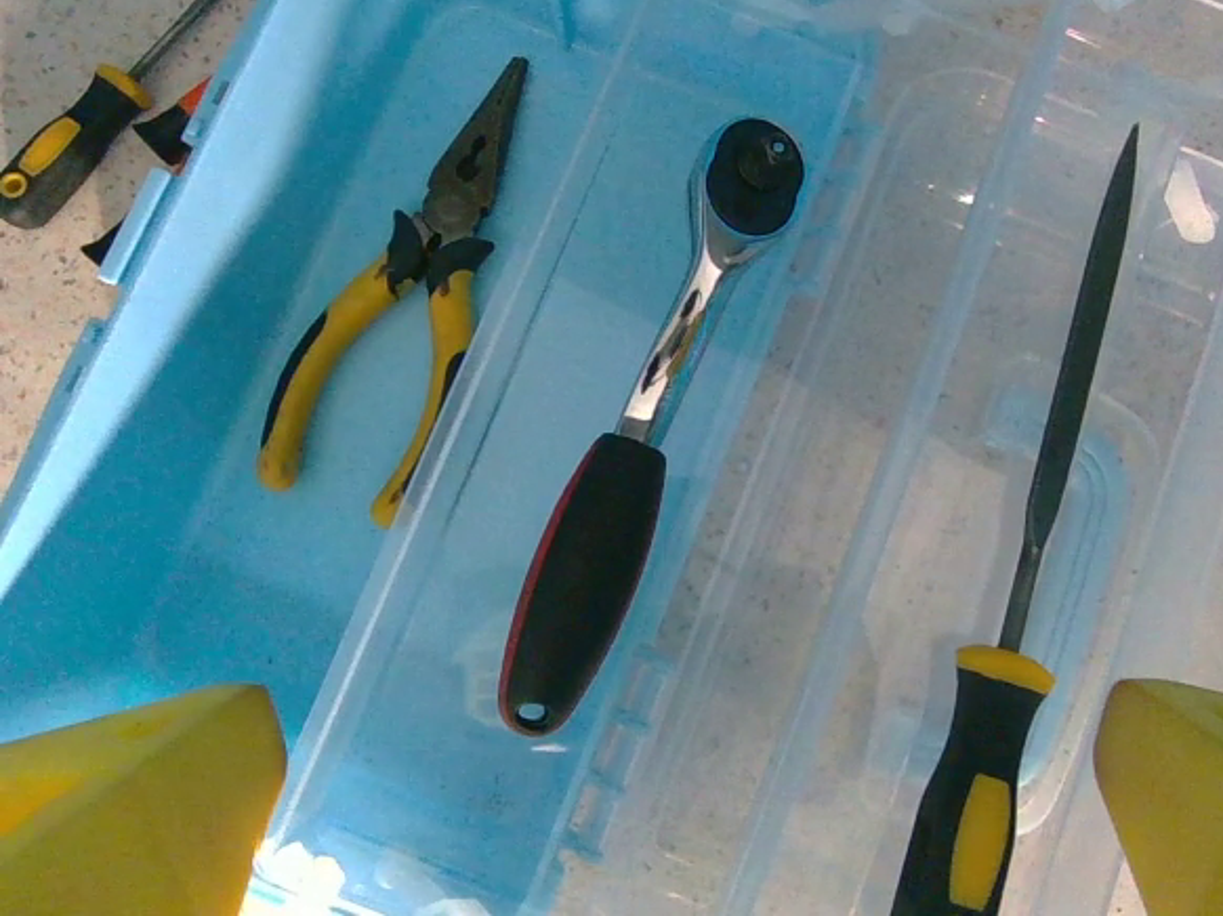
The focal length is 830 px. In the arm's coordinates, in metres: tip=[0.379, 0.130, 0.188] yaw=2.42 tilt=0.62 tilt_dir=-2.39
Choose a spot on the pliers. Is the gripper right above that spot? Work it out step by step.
Pliers: pixel (448, 320)
Spot straight below the gripper: (649, 612)
Error right in the picture ≈ -0.064 m
Error up in the picture ≈ 0.093 m
Picture right, in the arm's axes = (cos(yaw), sin(yaw)) = (cos(2.42), sin(2.42)) = (-0.751, 0.661)
Picture up, in the arm's axes = (-sin(yaw), cos(yaw)) = (-0.661, -0.751)
Move = error right · picture right + error up · picture up = -0.064 · (-0.751, 0.661) + 0.093 · (-0.661, -0.751) = (-0.013, -0.112) m
Target = tip + move = (0.379, 0.130) + (-0.013, -0.112) = (0.366, 0.018) m
Length of the move = √((-0.013)² + (-0.112)²) = 0.113 m
Lined up (within 0.02 m)? 0.113 ≥ 0.02, so no
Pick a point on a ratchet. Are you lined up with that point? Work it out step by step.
Ratchet: pixel (641, 486)
Spot straight below the gripper: (649, 612)
Error right in the picture ≈ -0.004 m
Error up in the picture ≈ 0.034 m
Picture right, in the arm's axes = (cos(yaw), sin(yaw)) = (cos(2.42), sin(2.42)) = (-0.751, 0.661)
Picture up, in the arm's axes = (-sin(yaw), cos(yaw)) = (-0.661, -0.751)
Move = error right · picture right + error up · picture up = -0.004 · (-0.751, 0.661) + 0.034 · (-0.661, -0.751) = (-0.019, -0.028) m
Target = tip + move = (0.379, 0.130) + (-0.019, -0.028) = (0.360, 0.102) m
Length of the move = √((-0.019)² + (-0.028)²) = 0.034 m
Lined up (within 0.02 m)? 0.034 ≥ 0.02, so no
